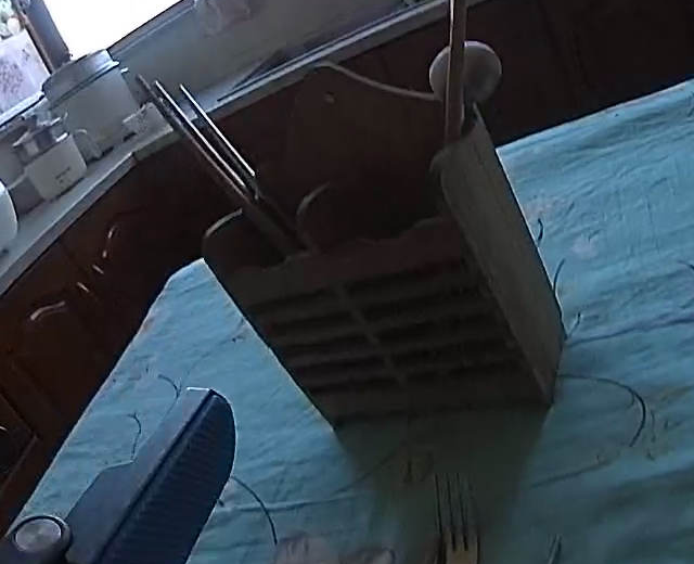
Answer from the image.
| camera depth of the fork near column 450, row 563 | 266mm |
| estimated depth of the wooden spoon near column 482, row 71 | 302mm |
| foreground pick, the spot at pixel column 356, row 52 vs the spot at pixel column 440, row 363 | the spot at pixel column 440, row 363 |
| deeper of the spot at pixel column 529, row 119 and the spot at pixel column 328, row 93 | the spot at pixel column 529, row 119 |
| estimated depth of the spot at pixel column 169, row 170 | 1655mm |
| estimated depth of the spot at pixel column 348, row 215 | 307mm |
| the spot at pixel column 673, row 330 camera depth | 305mm |
